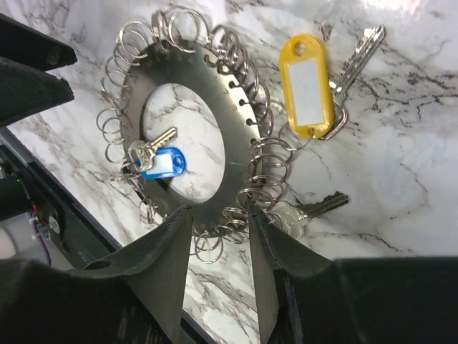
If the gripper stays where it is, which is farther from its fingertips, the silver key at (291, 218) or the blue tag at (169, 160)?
blue tag
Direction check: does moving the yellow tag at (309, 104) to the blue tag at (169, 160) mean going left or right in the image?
left
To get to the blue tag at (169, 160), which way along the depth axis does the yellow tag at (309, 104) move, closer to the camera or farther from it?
farther
